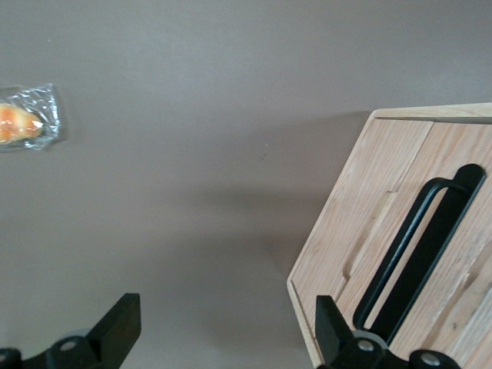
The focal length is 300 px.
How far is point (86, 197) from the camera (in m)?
0.481
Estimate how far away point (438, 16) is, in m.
0.462
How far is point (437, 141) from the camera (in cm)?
31.2
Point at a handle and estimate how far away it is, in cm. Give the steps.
Position in the image: (463, 186)
Edge pixels: (396, 235), (438, 258)
Apparent size = sqrt((438 - 396)^2 + (258 - 235)^2) = 48 px
True size: about 3.9 cm
Depth = focal length * true size / apparent size = 300 * 3.9 / 48 = 24.4 cm
